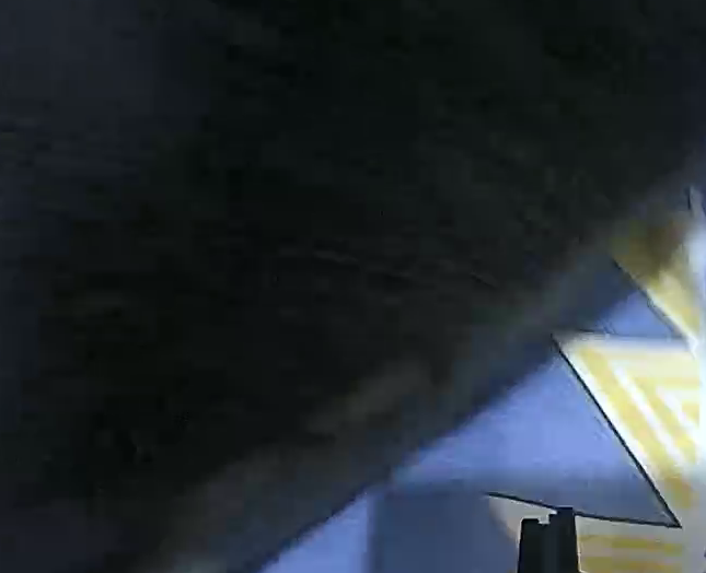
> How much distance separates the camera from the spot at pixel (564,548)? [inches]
3.9
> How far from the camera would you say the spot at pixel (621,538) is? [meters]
0.148
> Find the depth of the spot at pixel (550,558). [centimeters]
9.8
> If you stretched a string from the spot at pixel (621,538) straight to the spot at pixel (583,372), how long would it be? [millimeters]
48
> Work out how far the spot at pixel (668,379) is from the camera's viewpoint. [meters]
0.163
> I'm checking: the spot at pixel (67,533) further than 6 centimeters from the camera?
Yes.
